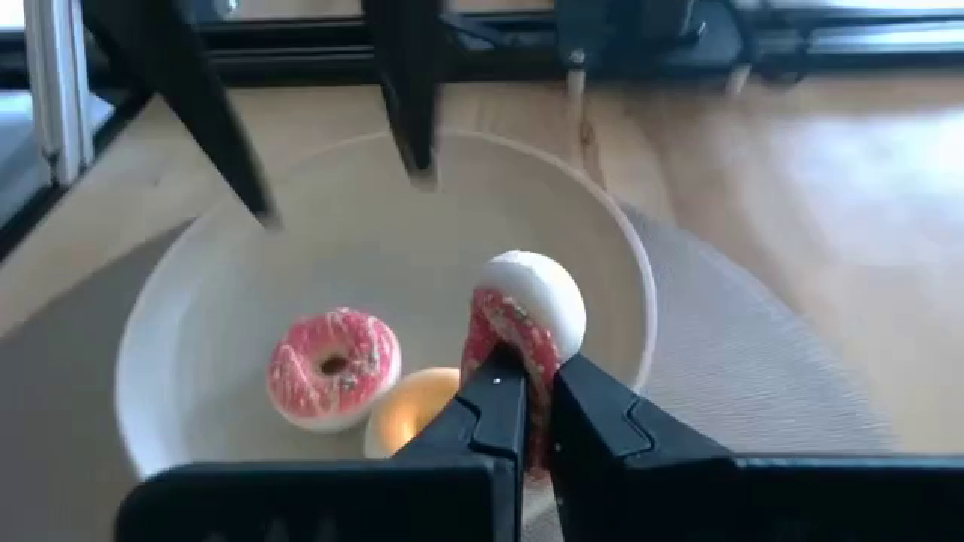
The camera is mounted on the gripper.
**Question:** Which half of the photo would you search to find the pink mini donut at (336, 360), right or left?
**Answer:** left

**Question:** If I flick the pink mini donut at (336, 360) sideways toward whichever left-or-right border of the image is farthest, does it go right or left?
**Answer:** right

